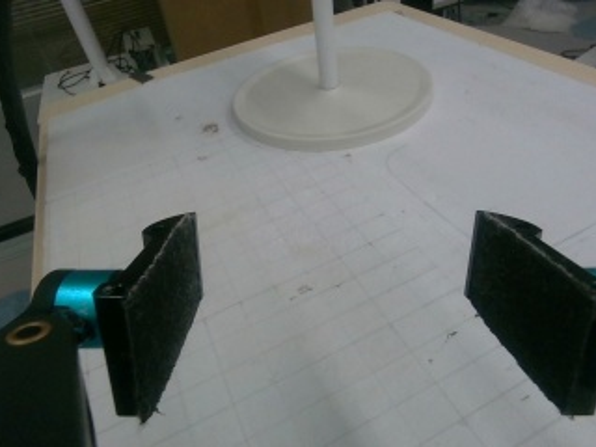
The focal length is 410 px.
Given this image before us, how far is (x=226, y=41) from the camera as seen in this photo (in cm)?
178.6

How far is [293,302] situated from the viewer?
24.8 centimetres

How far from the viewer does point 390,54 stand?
46.5cm

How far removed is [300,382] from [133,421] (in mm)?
89

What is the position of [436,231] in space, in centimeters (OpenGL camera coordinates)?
(9.4, -0.6, -27.4)

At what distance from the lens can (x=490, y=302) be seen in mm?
94

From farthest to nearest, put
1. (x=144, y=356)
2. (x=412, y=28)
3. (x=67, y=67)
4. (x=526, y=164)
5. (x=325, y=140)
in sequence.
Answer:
(x=67, y=67) > (x=412, y=28) > (x=325, y=140) > (x=526, y=164) > (x=144, y=356)

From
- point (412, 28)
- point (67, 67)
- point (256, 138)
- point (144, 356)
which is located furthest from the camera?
point (67, 67)

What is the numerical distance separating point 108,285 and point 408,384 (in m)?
0.173

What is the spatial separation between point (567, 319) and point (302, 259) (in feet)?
0.679

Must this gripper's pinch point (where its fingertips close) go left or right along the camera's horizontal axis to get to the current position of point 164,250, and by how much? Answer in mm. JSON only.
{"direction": "left", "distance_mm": 35}

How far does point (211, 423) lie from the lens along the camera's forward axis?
20.1 centimetres

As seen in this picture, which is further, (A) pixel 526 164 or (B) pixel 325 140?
(B) pixel 325 140

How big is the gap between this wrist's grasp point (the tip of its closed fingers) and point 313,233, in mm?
176

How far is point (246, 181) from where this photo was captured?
0.345m

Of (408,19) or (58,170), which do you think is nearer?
(58,170)

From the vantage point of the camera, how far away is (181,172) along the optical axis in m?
0.370

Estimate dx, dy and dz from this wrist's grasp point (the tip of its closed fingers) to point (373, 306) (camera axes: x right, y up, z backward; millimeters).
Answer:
(37, -42, -126)

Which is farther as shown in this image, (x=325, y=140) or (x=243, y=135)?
(x=243, y=135)

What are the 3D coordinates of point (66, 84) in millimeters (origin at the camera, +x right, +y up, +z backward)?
(-1237, 740, -2123)

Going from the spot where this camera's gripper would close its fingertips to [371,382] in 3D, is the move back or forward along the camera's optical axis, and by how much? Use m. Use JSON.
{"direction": "forward", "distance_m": 0.093}

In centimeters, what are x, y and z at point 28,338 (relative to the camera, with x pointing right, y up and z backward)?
(-4.1, -1.7, -6.0)

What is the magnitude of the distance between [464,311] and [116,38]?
255.1 cm

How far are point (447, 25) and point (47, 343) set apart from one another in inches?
24.24

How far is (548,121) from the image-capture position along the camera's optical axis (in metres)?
0.350

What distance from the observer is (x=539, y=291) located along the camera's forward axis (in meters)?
0.077

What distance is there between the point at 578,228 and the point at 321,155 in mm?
197
